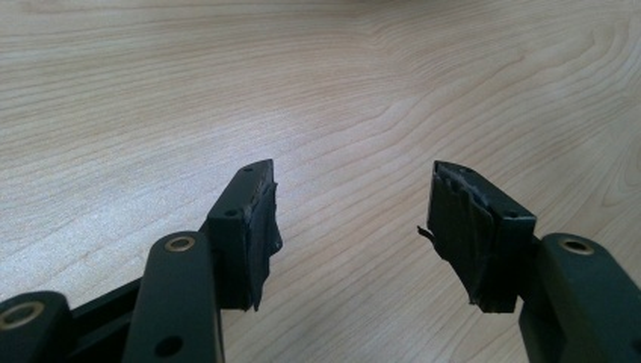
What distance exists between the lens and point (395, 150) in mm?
183

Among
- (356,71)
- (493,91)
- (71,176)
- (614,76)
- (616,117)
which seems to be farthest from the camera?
(614,76)

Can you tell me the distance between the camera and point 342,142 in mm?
171

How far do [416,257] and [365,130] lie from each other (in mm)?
72

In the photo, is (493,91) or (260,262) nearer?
(260,262)

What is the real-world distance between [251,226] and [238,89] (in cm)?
10.1

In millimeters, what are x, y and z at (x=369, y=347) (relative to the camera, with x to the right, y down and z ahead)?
(22, 72, 141)

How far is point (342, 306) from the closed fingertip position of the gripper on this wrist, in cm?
5.7

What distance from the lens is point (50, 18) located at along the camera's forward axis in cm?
13.6

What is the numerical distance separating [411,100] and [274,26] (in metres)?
0.092

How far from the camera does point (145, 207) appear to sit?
0.126 m

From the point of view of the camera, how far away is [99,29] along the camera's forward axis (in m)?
0.142

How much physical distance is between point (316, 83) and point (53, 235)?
132 millimetres

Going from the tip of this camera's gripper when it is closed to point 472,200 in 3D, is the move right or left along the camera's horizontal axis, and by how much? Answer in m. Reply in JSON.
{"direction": "right", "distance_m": 0.027}

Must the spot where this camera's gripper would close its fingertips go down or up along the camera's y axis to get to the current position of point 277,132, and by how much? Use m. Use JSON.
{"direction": "up", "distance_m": 0.030}

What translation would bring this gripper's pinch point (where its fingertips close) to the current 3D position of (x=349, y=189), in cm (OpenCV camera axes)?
(0.5, -0.2, 5.1)

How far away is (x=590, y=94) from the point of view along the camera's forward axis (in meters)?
0.289

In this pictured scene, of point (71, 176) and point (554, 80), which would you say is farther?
point (554, 80)

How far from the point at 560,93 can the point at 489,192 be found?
0.850 feet

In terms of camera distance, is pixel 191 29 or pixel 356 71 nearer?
pixel 191 29

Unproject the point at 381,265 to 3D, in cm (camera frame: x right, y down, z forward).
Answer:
(3.0, 4.1, 15.6)

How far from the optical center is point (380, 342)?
144 mm

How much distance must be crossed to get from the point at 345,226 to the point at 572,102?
0.814 feet

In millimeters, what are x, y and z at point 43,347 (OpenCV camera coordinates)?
(-40, 24, 48)

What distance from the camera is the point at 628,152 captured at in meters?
0.281

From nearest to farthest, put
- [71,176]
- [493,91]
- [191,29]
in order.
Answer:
[71,176] < [191,29] < [493,91]

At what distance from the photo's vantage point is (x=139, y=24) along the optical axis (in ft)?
0.492
